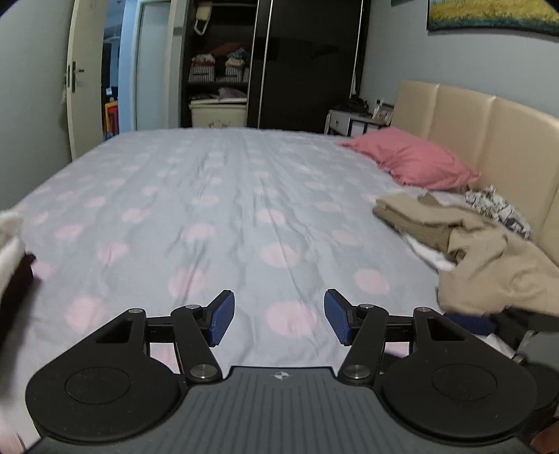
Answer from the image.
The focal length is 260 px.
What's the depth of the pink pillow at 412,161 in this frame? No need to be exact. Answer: The pink pillow at 412,161 is at a depth of 98 cm.
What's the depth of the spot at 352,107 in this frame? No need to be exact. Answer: The spot at 352,107 is at a depth of 211 cm.
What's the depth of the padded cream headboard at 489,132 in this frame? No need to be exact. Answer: The padded cream headboard at 489,132 is at a depth of 87 cm.
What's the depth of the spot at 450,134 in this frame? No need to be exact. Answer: The spot at 450,134 is at a depth of 115 cm.
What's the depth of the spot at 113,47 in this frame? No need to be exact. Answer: The spot at 113,47 is at a depth of 272 cm.
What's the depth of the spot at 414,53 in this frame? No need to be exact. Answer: The spot at 414,53 is at a depth of 144 cm.
